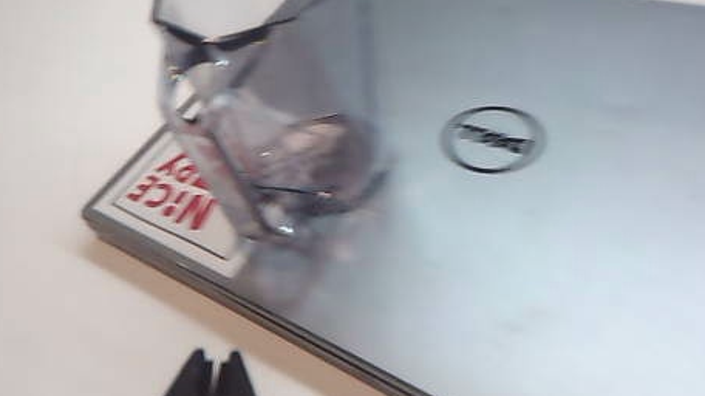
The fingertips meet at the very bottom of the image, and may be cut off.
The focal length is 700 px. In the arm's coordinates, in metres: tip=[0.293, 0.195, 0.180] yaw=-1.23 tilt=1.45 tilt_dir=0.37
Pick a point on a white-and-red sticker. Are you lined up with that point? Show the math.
White-and-red sticker: pixel (177, 194)
Spot straight below the gripper: below the image
Gap right in the image ≈ -0.079 m
Gap up in the image ≈ 0.180 m
Image right, in the arm's axes = (cos(yaw), sin(yaw)) = (cos(-1.23), sin(-1.23)) = (0.334, -0.942)
Image up, in the arm's axes = (-sin(yaw), cos(yaw)) = (0.942, 0.334)
Move = gap right × image right + gap up × image up = -0.079 × (0.334, -0.942) + 0.180 × (0.942, 0.334) = (0.143, 0.135) m
Goal = tip + move = (0.293, 0.195) + (0.143, 0.135) = (0.436, 0.330) m
Length of the move = √(0.143² + 0.135²) = 0.197 m
Lined up (within 0.02 m)? 0.197 ≥ 0.02, so no
